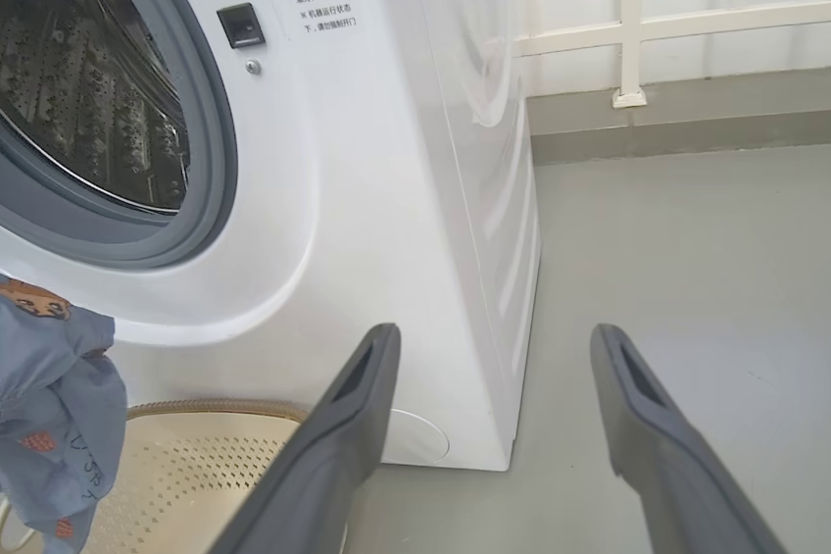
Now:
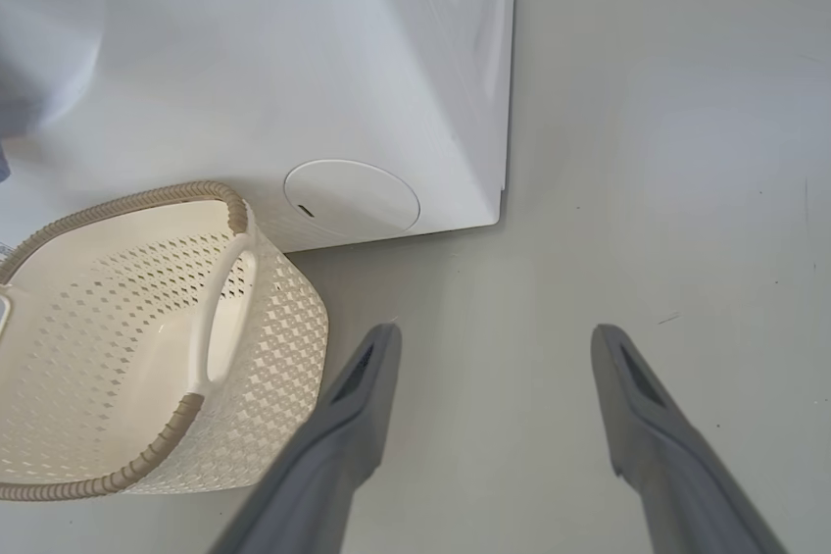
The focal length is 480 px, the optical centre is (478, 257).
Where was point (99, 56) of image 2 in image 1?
[265, 316]
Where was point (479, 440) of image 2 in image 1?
out of view
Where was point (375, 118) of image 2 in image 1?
[439, 388]
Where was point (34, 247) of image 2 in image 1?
[131, 416]
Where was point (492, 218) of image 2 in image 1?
[504, 464]
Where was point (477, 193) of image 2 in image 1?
[498, 448]
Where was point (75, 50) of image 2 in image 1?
[246, 305]
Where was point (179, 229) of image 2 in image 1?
[249, 428]
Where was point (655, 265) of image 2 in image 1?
[632, 535]
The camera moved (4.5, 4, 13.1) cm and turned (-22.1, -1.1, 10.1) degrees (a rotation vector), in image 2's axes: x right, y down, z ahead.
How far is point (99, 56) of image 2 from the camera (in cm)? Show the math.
In image 1: (265, 316)
Lens distortion: too large to triangulate
Estimated depth ≈ 26.6 cm
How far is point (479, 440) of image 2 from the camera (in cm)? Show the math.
In image 1: out of view, so can't triangulate
Estimated depth ≈ 34.3 cm
